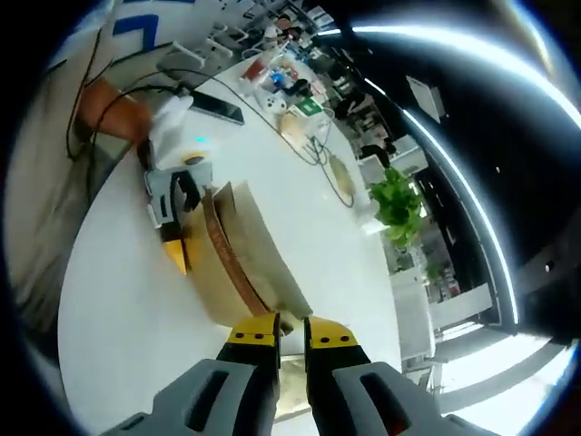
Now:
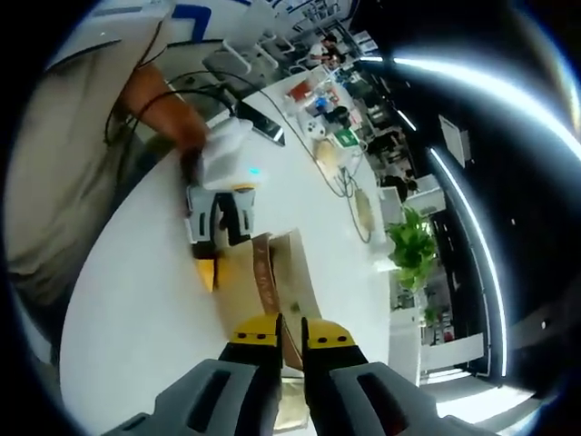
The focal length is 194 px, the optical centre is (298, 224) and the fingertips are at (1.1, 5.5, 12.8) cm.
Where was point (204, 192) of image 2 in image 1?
[159, 173]
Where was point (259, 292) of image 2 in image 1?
[217, 253]
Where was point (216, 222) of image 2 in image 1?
[179, 203]
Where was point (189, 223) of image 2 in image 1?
[151, 208]
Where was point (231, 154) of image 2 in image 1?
[175, 130]
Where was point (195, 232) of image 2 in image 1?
[158, 215]
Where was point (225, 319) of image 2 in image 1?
[205, 299]
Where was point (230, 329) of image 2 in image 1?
[211, 309]
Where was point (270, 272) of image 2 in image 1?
[220, 227]
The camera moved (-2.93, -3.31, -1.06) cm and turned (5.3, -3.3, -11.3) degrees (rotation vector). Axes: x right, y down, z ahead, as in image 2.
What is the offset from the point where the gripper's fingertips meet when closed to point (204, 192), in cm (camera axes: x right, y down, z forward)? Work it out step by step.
In image 1: (159, 173)
Lens distortion: too large to triangulate
Depth by eye ≈ 20.8 cm
Right of the camera ≈ -11.1 cm
Down from the camera ≈ -3.8 cm
Offset = (right, down, depth) - fingertips = (-11.1, -3.8, 20.8) - (1.1, 5.5, 12.8) = (-12.2, -9.3, 8.0) cm
Between the fingers? no
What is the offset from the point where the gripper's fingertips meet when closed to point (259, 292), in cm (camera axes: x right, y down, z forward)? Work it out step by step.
In image 1: (217, 253)
Lens distortion: too large to triangulate
Depth by eye ≈ 16.6 cm
Right of the camera ≈ -3.6 cm
Down from the camera ≈ 6.2 cm
Offset = (right, down, depth) - fingertips = (-3.6, 6.2, 16.6) - (1.1, 5.5, 12.8) = (-4.7, 0.7, 3.8) cm
Between the fingers? no
